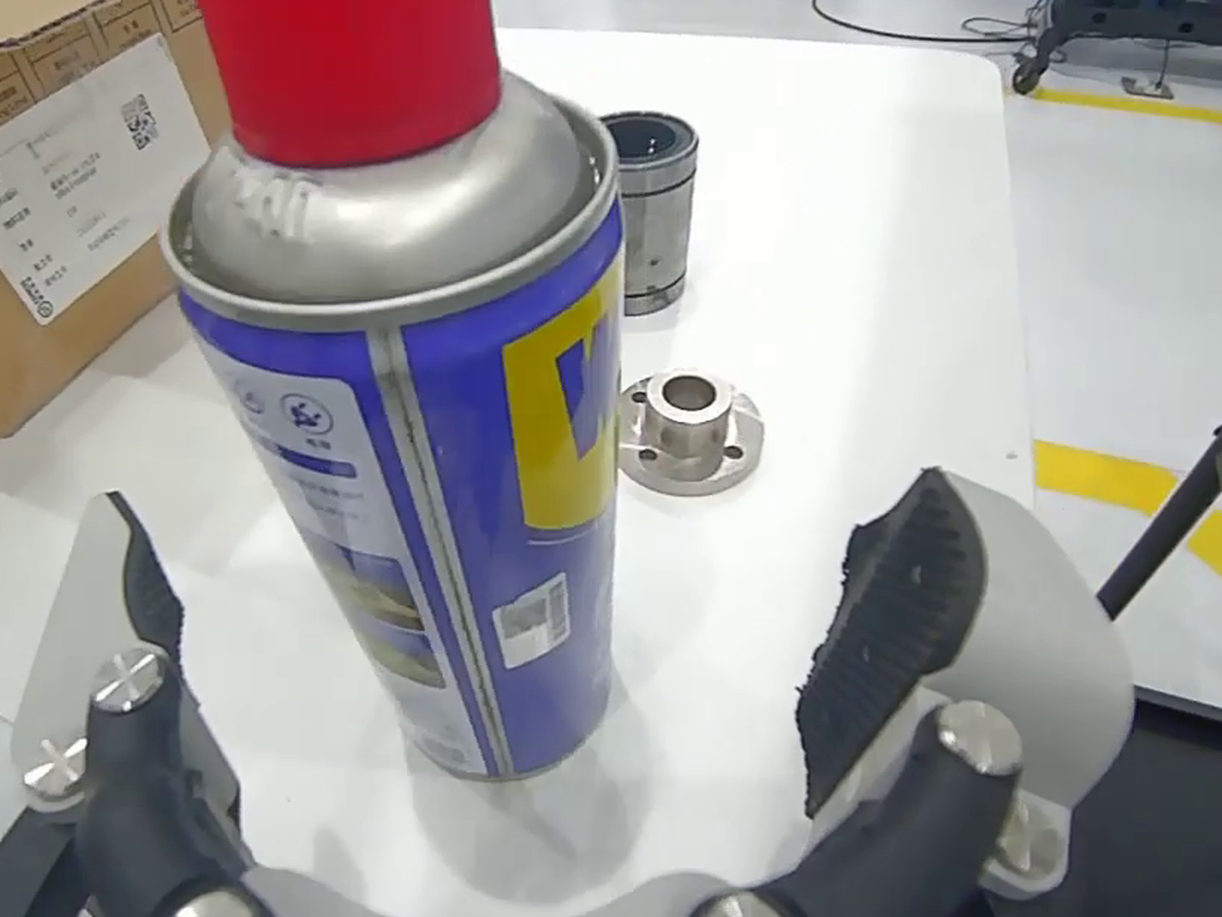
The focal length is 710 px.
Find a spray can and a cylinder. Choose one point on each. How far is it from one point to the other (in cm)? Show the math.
Spray can: pixel (418, 400), depth: about 8.9 cm
Cylinder: pixel (651, 205), depth: about 27.9 cm
Difference across the image: about 11.3 cm
Depth difference = 27.9 - 8.9 = 19.0 cm
Straight-line distance = sqrt(difference across the image^2 + depth difference^2) = sqrt(11.3^2 + 19.0^2) = 22.1 cm
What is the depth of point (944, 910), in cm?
6.1
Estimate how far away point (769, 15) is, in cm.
238.5
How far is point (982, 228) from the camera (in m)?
0.34
